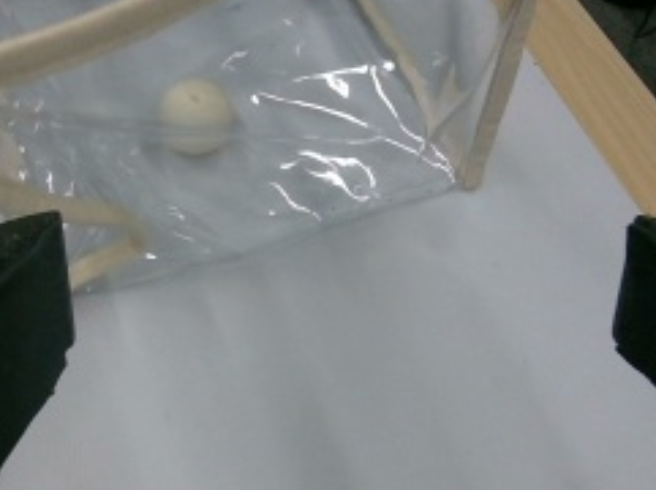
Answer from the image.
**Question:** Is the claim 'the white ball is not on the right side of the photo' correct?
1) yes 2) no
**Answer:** 1

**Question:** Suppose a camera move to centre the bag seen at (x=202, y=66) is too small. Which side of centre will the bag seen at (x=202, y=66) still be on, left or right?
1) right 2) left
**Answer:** 2

